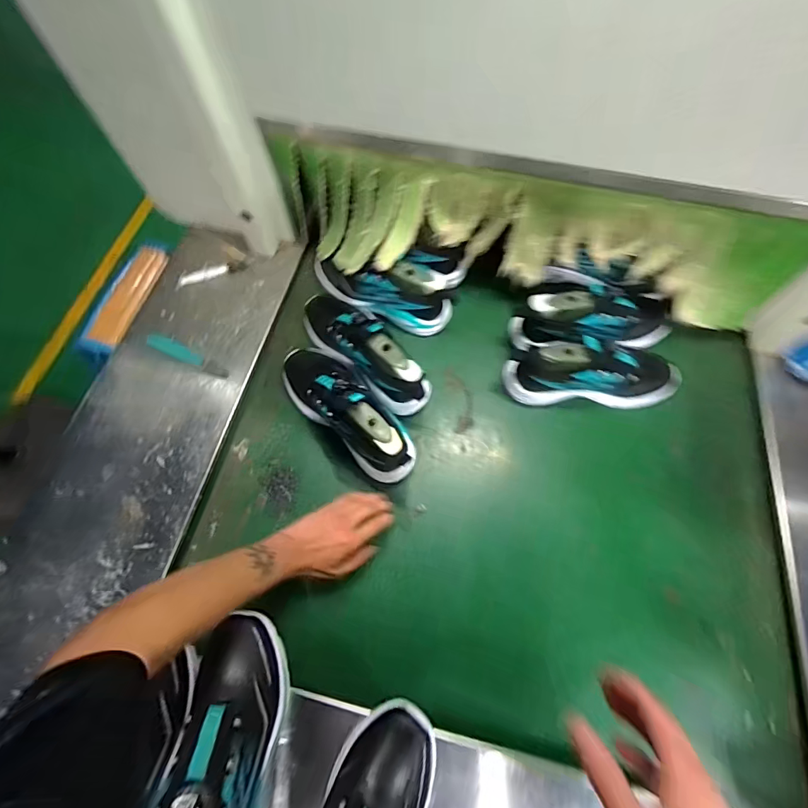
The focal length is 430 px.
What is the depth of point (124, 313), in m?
1.075
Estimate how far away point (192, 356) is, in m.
0.702
